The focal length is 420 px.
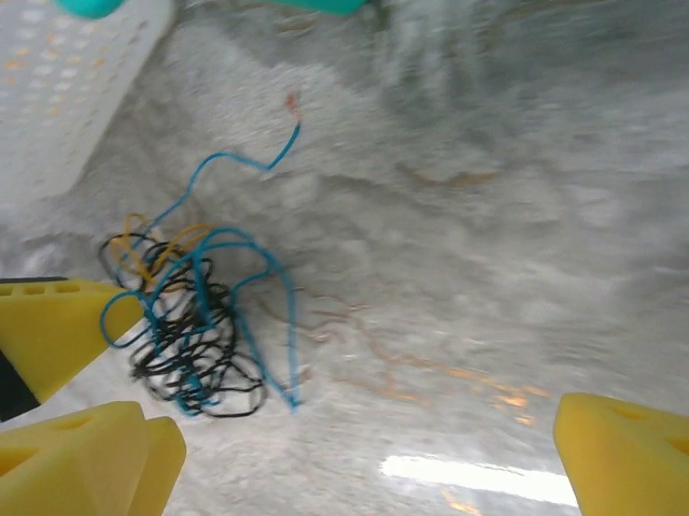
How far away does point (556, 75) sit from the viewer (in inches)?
5.32

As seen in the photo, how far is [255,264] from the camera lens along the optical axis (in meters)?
0.222

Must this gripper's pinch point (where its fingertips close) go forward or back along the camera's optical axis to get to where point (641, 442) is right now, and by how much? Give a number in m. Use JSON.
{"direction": "back", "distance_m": 0.025}

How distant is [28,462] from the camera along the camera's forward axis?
6.6 cm

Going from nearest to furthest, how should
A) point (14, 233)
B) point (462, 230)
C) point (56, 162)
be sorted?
1. point (462, 230)
2. point (56, 162)
3. point (14, 233)

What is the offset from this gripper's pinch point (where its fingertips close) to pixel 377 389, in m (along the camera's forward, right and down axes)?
(0.086, 0.012, 0.021)

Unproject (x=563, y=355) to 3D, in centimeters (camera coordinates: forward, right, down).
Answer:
(13.6, 7.1, 3.2)

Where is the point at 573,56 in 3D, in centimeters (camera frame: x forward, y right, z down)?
(13.2, 7.2, -6.4)

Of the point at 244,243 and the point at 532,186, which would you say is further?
the point at 244,243

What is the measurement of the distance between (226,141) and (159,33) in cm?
8.9

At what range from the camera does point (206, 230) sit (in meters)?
0.246

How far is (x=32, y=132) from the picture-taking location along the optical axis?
25.7cm

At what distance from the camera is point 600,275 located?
0.425 ft

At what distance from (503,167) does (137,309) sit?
17.2 centimetres

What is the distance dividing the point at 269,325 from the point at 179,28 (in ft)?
0.629

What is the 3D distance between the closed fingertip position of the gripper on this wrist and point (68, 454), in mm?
53

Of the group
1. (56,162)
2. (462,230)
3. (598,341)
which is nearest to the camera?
(598,341)

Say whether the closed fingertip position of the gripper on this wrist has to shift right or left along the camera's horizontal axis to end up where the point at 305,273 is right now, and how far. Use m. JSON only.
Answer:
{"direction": "left", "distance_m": 0.021}

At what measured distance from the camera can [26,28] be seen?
0.653ft

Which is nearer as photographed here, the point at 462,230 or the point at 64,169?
the point at 462,230

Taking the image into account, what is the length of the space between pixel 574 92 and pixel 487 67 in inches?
1.24

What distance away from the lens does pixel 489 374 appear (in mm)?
151

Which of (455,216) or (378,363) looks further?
(378,363)

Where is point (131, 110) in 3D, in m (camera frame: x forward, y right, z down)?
(0.293, -0.150, -0.104)

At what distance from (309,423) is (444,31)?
18.0 cm

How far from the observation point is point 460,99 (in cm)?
15.4

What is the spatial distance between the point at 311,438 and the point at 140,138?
22.6cm
